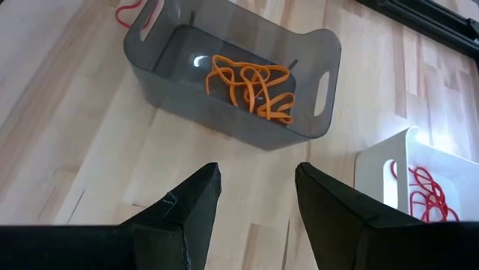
(1) How far must the fingertips go to be at the dark translucent basket seen at 203,28?
Options: 33.1in | 18.4in | 5.7in | 10.3in
Solution: 10.3in
(2) How far do I shift left or right to line up with the white basket seen at 454,172?
Options: left 11.3in | right 11.3in
Solution: right 11.3in
(3) How far should I advance the hand so its fingertips are level with the white basket seen at 454,172?
Options: 7.9in | 3.9in
Solution: 7.9in
